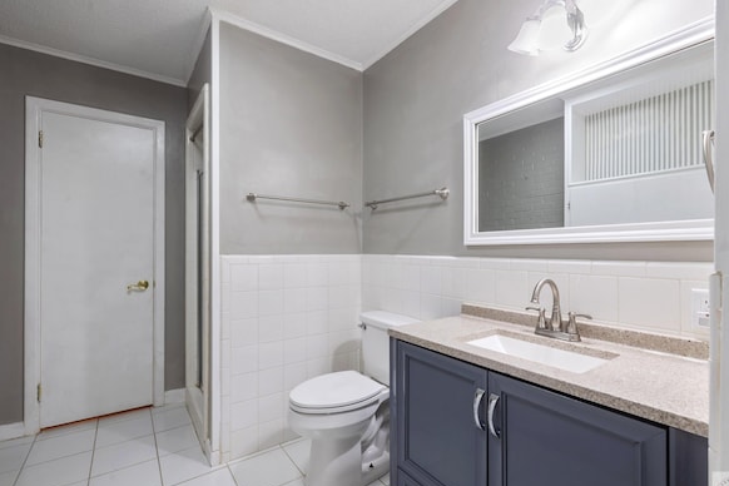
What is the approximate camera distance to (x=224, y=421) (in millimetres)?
1856

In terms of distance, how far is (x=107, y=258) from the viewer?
233cm

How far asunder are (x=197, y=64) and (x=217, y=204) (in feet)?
3.58

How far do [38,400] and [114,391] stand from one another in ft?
1.28

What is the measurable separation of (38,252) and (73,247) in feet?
0.56

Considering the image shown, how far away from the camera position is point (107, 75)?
2365mm

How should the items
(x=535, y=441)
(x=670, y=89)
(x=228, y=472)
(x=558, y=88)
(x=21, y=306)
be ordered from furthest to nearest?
(x=21, y=306) > (x=228, y=472) > (x=558, y=88) > (x=670, y=89) > (x=535, y=441)

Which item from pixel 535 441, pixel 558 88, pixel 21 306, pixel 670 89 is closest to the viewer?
pixel 535 441

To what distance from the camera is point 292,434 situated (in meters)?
2.09

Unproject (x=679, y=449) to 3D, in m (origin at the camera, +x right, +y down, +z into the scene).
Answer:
(0.63, 0.41, 0.70)

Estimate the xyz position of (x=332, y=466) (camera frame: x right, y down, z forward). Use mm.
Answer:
(-151, 1048, 1618)

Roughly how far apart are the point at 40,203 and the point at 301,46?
6.21ft

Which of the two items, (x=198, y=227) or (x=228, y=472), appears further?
(x=198, y=227)

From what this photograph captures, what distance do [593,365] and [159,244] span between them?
103 inches

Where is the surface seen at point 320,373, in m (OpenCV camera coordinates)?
(-0.29, 0.83, 2.21)

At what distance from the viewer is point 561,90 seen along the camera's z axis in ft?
4.55

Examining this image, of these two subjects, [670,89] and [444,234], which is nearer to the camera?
[670,89]

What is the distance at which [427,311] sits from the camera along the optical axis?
75.2 inches

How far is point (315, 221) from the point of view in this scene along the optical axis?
223 cm

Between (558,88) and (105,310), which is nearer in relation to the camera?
(558,88)

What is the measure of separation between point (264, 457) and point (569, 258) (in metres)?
1.84

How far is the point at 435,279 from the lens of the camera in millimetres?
1874

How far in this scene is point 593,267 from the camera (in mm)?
1286
